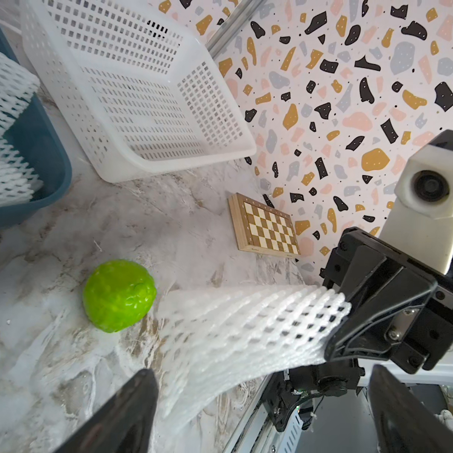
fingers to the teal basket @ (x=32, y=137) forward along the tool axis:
21.3 centimeters
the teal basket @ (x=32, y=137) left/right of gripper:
left
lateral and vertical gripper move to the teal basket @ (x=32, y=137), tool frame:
left by 23.6 centimeters, up by 5.5 centimeters
